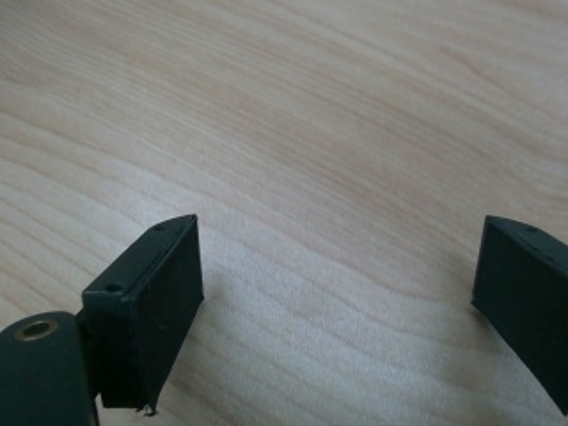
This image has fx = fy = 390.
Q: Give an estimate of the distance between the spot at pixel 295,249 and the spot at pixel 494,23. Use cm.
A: about 13 centimetres
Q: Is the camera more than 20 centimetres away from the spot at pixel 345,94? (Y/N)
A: N
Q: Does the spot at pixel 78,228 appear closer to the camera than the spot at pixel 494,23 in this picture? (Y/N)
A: Y
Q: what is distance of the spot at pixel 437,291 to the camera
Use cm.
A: about 11 centimetres
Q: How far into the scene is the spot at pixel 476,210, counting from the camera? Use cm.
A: about 12 centimetres
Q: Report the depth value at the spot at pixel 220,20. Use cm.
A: about 17 centimetres
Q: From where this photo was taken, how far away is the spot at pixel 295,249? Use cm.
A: about 12 centimetres
